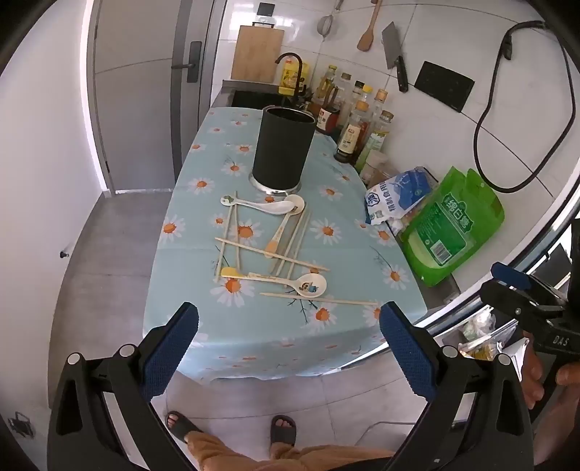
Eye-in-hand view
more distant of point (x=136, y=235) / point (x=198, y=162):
point (x=136, y=235)
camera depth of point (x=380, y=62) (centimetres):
52
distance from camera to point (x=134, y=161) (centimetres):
130
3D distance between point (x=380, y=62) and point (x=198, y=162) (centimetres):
66
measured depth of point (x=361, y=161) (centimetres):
59
